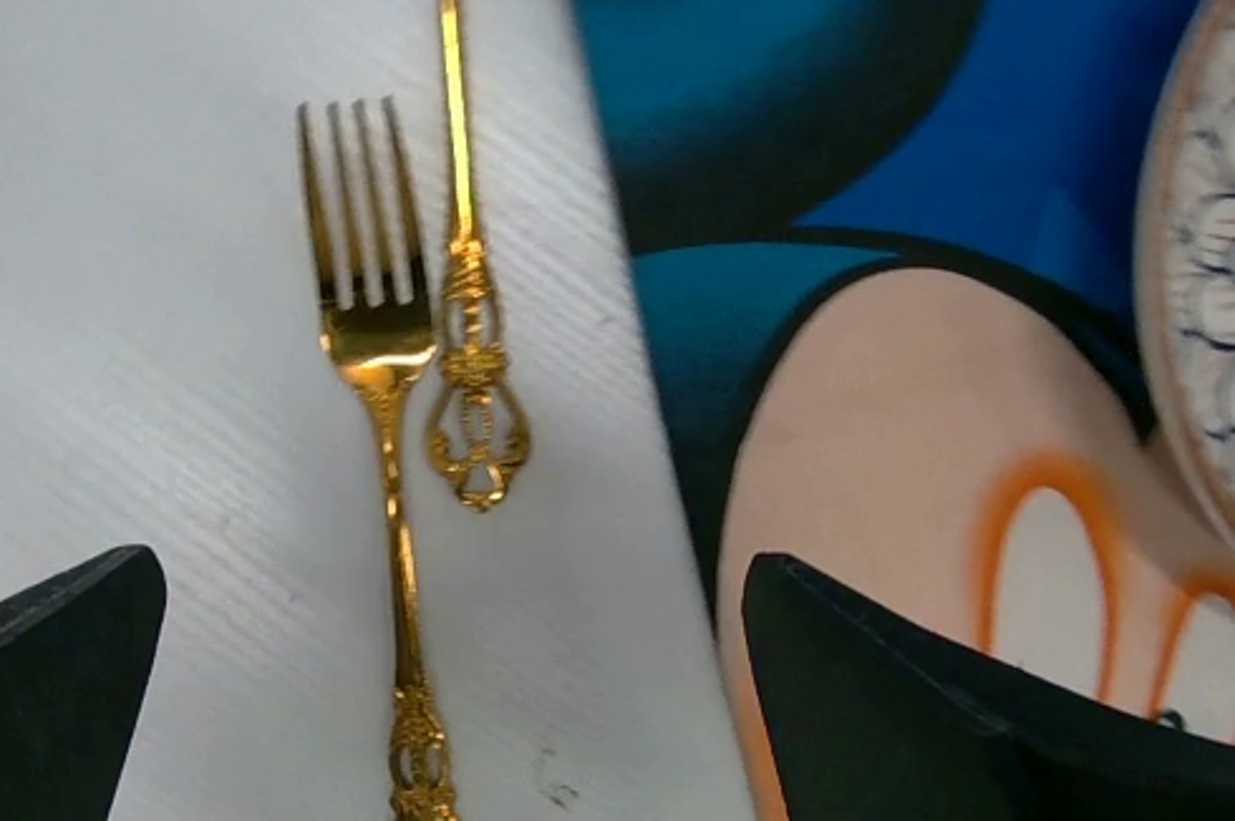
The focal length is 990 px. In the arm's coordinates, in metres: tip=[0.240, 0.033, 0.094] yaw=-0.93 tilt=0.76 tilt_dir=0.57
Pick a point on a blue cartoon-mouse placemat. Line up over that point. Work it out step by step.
Blue cartoon-mouse placemat: pixel (878, 54)
Where the gripper would land: (443, 484)
Error right in the image ~ 0.100 m
Error up in the image ~ 0.101 m
Image right, in the arm's axes = (cos(yaw), sin(yaw)) = (cos(-0.93), sin(-0.93)) = (0.598, -0.802)
Image up, in the arm's axes = (-sin(yaw), cos(yaw)) = (0.802, 0.598)
Move = error right * image right + error up * image up = 0.100 * (0.598, -0.802) + 0.101 * (0.802, 0.598) = (0.141, -0.020) m
Target = tip + move = (0.240, 0.033) + (0.141, -0.020) = (0.381, 0.013) m
Length of the move = sqrt(0.141**2 + (-0.020)**2) = 0.142 m
Lined up before moving (within 0.02 m)? 0.142 >= 0.02, so no
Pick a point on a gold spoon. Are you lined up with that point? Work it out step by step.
Gold spoon: pixel (467, 305)
Where the gripper would land: (443, 484)
Error right in the image ~ 0.006 m
Error up in the image ~ 0.043 m
Image right, in the arm's axes = (cos(yaw), sin(yaw)) = (cos(-0.93), sin(-0.93)) = (0.598, -0.802)
Image up, in the arm's axes = (-sin(yaw), cos(yaw)) = (0.802, 0.598)
Move = error right * image right + error up * image up = 0.006 * (0.598, -0.802) + 0.043 * (0.802, 0.598) = (0.038, 0.021) m
Target = tip + move = (0.240, 0.033) + (0.038, 0.021) = (0.278, 0.054) m
Length of the move = sqrt(0.038**2 + 0.021**2) = 0.043 m
Lined up (within 0.02 m)? 0.043 >= 0.02, so no
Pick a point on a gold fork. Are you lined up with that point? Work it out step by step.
Gold fork: pixel (379, 343)
Where the gripper would land: (443, 484)
Error right in the image ~ -0.015 m
Error up in the image ~ 0.034 m
Image right, in the arm's axes = (cos(yaw), sin(yaw)) = (cos(-0.93), sin(-0.93)) = (0.598, -0.802)
Image up, in the arm's axes = (-sin(yaw), cos(yaw)) = (0.802, 0.598)
Move = error right * image right + error up * image up = -0.015 * (0.598, -0.802) + 0.034 * (0.802, 0.598) = (0.018, 0.032) m
Target = tip + move = (0.240, 0.033) + (0.018, 0.032) = (0.258, 0.065) m
Length of the move = sqrt(0.018**2 + 0.032**2) = 0.037 m
Lined up (within 0.02 m)? 0.037 >= 0.02, so no
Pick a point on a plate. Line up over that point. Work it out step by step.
Plate: pixel (1223, 172)
Where the gripper would land: (443, 484)
Error right in the image ~ 0.177 m
Error up in the image ~ 0.073 m
Image right, in the arm's axes = (cos(yaw), sin(yaw)) = (cos(-0.93), sin(-0.93)) = (0.598, -0.802)
Image up, in the arm's axes = (-sin(yaw), cos(yaw)) = (0.802, 0.598)
Move = error right * image right + error up * image up = 0.177 * (0.598, -0.802) + 0.073 * (0.802, 0.598) = (0.164, -0.098) m
Target = tip + move = (0.240, 0.033) + (0.164, -0.098) = (0.404, -0.065) m
Length of the move = sqrt(0.164**2 + (-0.098)**2) = 0.191 m
Lined up before moving (within 0.02 m)? 0.191 >= 0.02, so no
